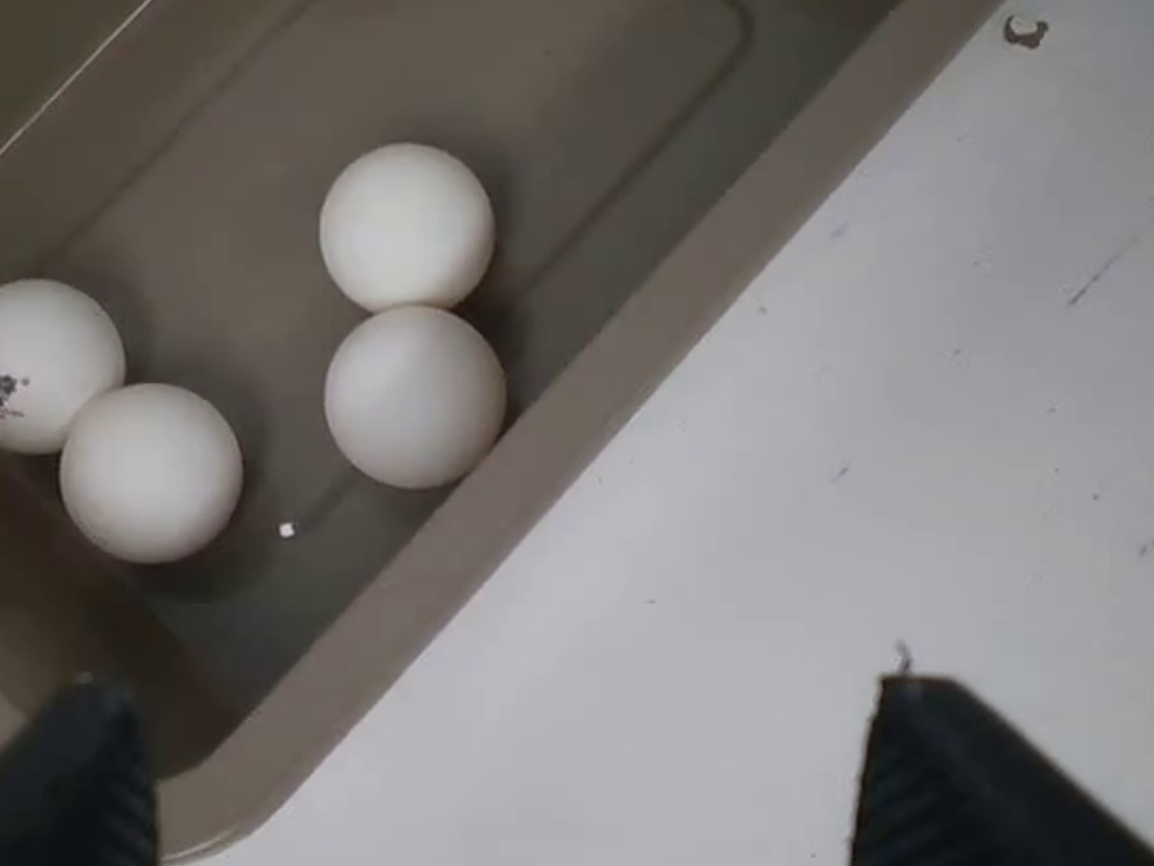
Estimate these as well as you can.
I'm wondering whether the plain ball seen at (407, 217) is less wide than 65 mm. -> Yes.
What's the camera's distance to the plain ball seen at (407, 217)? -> 17 in.
